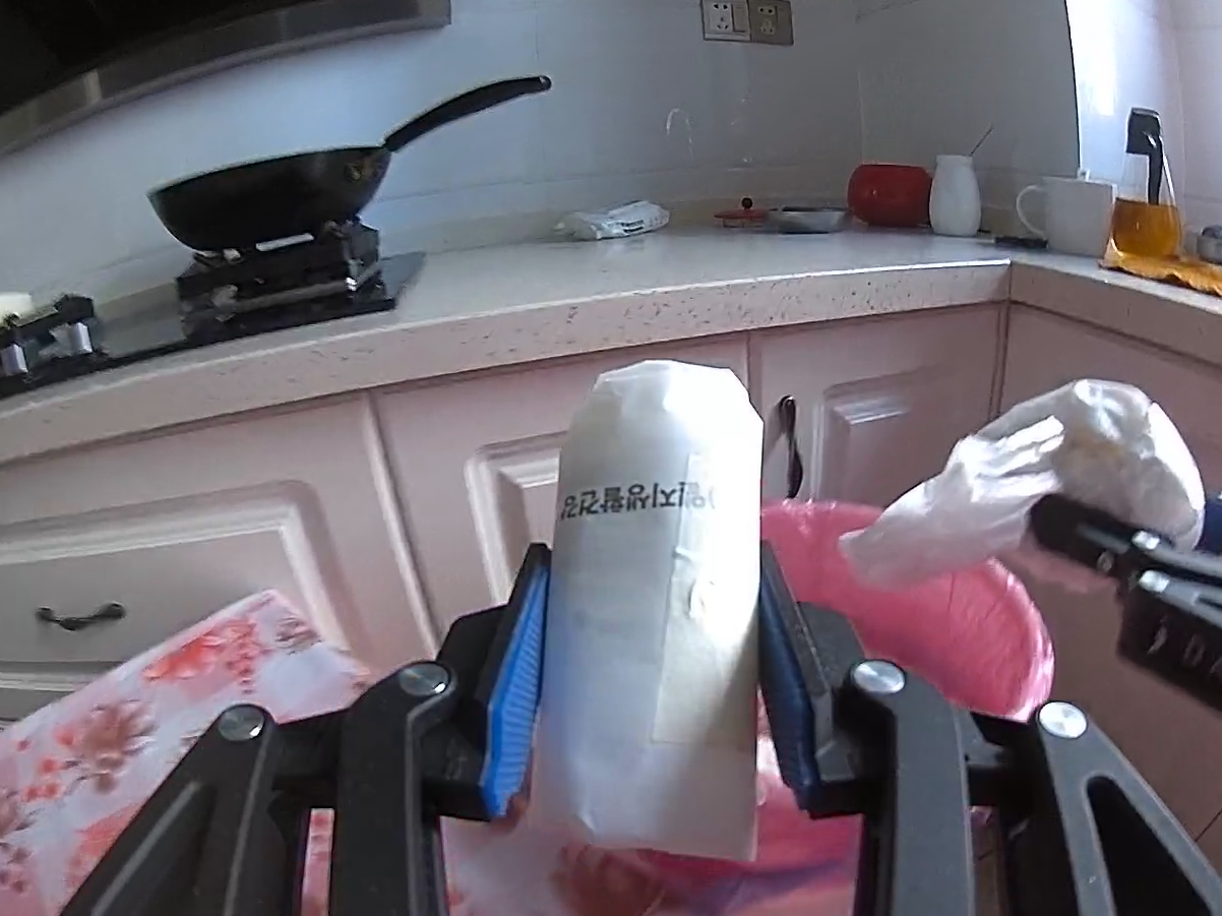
Input: What vertical direction in the picture is the black wok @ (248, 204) from the white packet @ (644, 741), up or down? Format: JSON
Output: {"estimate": "up"}
Input: If the black wok is the reference, is the white packet farther from the camera or closer? Format: JSON
Output: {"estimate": "closer"}
Input: Answer right or left: where is the white packet relative to the black wok in the photo? Format: JSON
Output: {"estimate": "right"}
